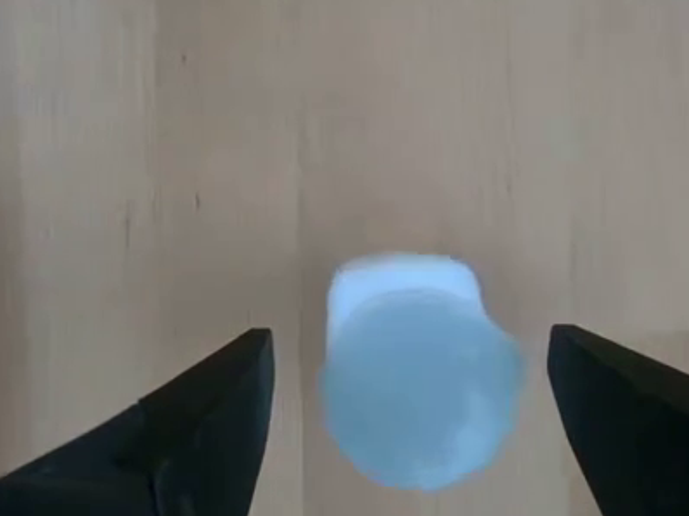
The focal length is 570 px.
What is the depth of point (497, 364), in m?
0.111
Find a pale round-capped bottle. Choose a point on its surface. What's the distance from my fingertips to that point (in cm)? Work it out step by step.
Where the fingertips would meet: at (423, 357), depth ≈ 10.9 cm
Pale round-capped bottle: at (419, 374), depth ≈ 11.0 cm
Ahead = object depth - fingertip depth = 11.0 - 10.9 = 0.1 cm
Right of the fingertips ≈ -0.1 cm
Down from the fingertips ≈ 0.4 cm
Straight-line distance = √(ahead² + right² + down²) = √(0.1² + (-0.1)² + 0.4²) = 0.4 cm
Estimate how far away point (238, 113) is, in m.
0.191
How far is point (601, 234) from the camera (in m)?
0.192
